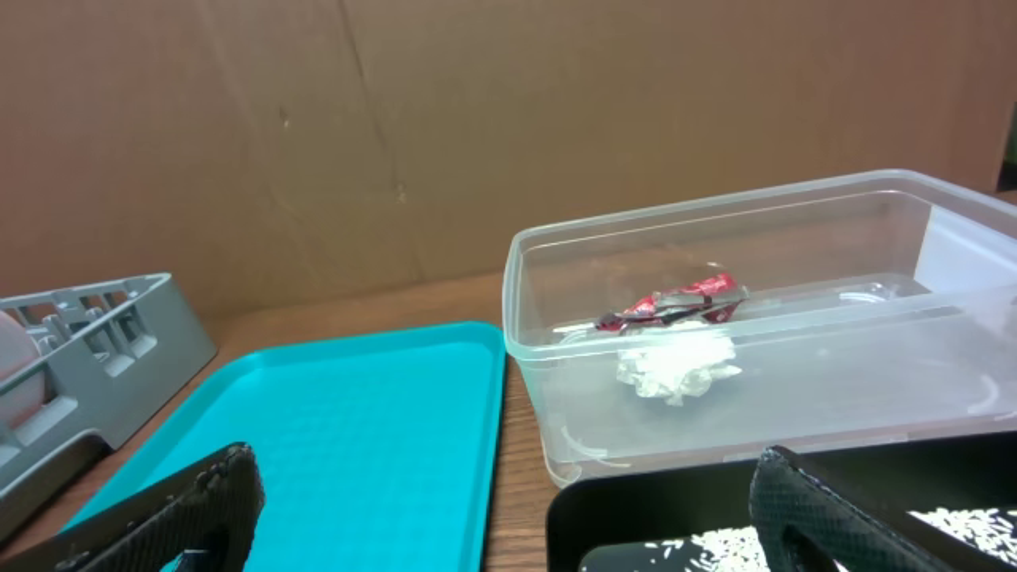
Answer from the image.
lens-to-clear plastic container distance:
0.25 meters
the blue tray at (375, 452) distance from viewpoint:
0.38 meters
